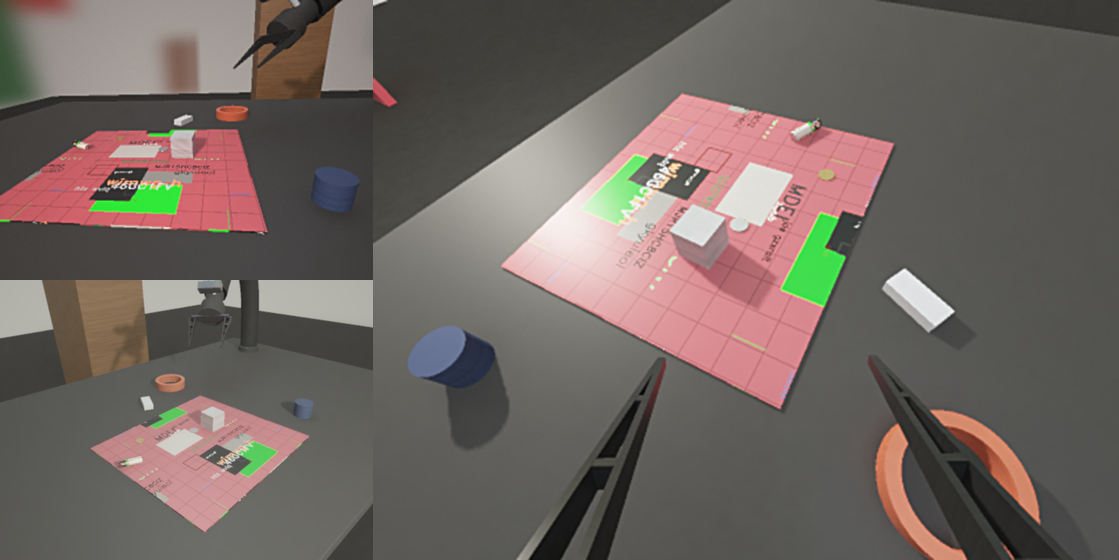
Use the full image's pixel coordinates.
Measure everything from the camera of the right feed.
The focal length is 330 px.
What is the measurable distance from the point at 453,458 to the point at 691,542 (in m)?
0.215

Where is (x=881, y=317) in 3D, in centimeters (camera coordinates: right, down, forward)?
(13.4, 3.7, 32.1)

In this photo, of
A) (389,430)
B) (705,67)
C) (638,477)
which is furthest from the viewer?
(705,67)

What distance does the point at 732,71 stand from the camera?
59.0cm

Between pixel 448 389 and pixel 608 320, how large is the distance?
0.156 m

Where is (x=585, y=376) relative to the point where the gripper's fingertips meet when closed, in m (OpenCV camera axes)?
(-0.161, 0.055, 0.161)

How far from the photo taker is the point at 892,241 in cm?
36.9

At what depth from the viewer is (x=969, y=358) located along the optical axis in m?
0.295

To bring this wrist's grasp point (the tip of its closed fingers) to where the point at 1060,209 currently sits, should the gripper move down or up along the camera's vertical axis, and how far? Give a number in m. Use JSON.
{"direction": "up", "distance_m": 0.118}

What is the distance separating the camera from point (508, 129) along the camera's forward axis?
1689mm

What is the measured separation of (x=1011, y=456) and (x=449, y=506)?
428 millimetres

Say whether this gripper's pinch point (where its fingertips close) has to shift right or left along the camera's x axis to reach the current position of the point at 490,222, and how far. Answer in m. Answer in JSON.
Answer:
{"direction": "left", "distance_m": 0.341}

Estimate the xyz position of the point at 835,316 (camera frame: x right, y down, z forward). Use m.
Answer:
(0.089, 0.036, 0.325)

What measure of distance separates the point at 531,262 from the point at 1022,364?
51.3 cm

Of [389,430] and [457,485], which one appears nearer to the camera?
[457,485]

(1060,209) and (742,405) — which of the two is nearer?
(742,405)

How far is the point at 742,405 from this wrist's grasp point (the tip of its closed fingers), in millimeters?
158

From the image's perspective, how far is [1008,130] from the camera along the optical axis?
45.9cm

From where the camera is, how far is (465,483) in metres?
0.266

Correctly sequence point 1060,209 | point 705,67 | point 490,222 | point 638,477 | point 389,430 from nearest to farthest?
point 638,477
point 389,430
point 1060,209
point 490,222
point 705,67

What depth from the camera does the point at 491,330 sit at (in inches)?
13.35

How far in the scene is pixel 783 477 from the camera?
0.836ft

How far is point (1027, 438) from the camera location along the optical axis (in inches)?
10.20

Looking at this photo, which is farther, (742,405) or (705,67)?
(705,67)

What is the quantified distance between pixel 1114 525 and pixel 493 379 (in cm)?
51.1

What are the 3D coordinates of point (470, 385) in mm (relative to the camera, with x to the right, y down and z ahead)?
(-260, 100, 309)

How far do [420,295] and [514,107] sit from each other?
6.422ft
